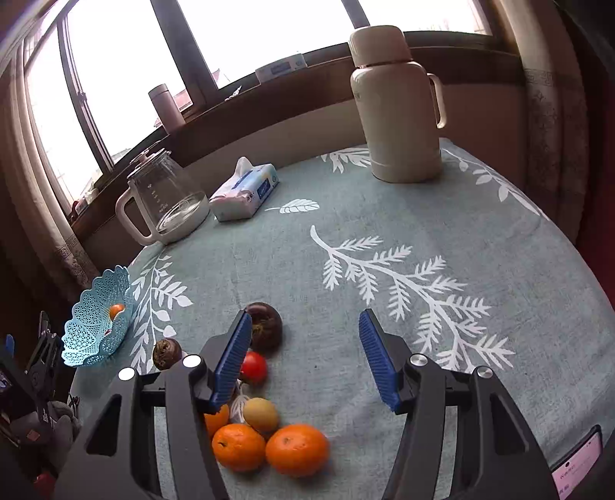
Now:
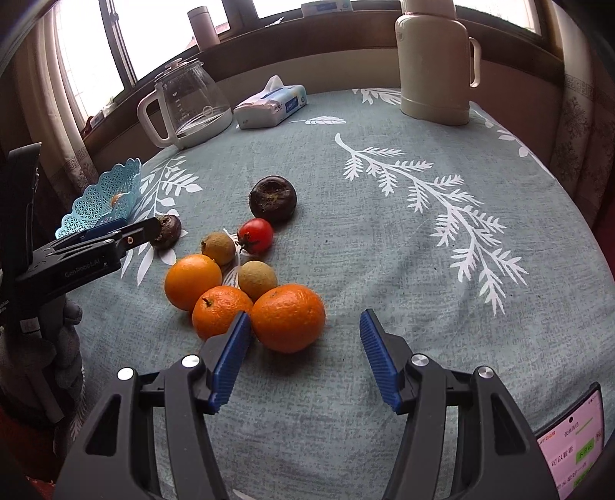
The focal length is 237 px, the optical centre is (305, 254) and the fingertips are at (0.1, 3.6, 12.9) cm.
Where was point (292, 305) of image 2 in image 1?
[301, 447]
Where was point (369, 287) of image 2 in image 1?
[359, 410]
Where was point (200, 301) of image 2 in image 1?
[217, 443]
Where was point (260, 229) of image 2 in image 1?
[255, 363]
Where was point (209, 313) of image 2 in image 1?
[227, 452]
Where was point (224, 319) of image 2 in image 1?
[241, 456]
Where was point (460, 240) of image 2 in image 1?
[443, 342]
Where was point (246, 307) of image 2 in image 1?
[258, 444]
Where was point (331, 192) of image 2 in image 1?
[314, 307]
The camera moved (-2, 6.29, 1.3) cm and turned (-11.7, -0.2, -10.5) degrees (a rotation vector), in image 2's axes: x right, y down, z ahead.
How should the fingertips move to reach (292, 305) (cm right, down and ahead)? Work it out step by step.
In image 1: (301, 447)
Lens distortion: too large to triangulate
Depth ~ 11.3 cm
Right of the camera = (x - centre x) * depth / focal length = (292 - 305) * 11.3 / 237 = -0.6 cm
Down from the camera = (y - centre y) * depth / focal length = (305 - 254) * 11.3 / 237 = 2.4 cm
Offset = (right, down, depth) - fingertips = (-0.6, 2.4, 11.3) - (0.1, 3.6, 12.9) = (-0.7, -1.2, -1.6) cm
Between the fingers? maybe
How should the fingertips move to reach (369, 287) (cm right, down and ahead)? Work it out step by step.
In image 1: (359, 410)
Lens distortion: too large to triangulate
Depth ~ 14.2 cm
Right of the camera ~ 4.0 cm
Down from the camera ~ 2.1 cm
Offset = (right, down, depth) - fingertips = (4.0, 2.1, 14.2) - (0.1, 3.6, 12.9) = (3.9, -1.5, 1.3) cm
Between the fingers? no
